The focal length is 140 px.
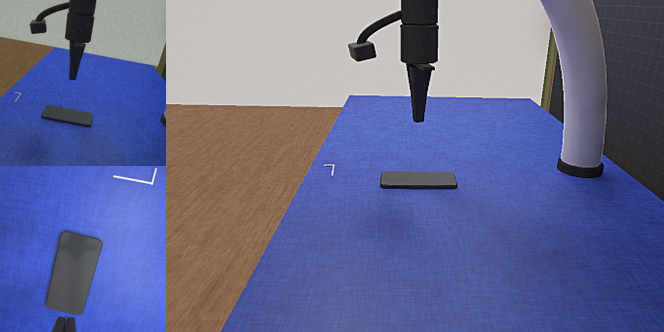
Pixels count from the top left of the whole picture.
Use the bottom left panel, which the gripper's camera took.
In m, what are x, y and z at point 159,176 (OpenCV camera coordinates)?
(0.112, -0.107, 0.210)

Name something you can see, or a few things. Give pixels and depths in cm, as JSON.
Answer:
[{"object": "hex key", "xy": [137, 180], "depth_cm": 20.8}, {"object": "phone", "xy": [73, 272], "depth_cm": 23.3}]

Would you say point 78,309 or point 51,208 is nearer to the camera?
point 51,208

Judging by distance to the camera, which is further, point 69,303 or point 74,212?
point 69,303

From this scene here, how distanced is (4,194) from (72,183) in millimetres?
105

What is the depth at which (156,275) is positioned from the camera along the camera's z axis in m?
0.24

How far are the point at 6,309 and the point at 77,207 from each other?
0.22m

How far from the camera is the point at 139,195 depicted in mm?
215

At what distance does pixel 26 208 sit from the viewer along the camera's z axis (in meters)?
0.22

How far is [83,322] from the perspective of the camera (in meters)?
0.26

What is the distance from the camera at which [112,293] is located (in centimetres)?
25.1

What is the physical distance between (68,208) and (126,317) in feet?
0.72

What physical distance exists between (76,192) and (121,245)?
0.11m

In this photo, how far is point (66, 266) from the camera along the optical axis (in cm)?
23.0

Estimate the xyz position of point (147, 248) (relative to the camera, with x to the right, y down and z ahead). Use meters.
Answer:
(0.105, 0.000, 0.234)

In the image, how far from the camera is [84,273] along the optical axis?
233mm

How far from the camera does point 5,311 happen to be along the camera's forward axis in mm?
256
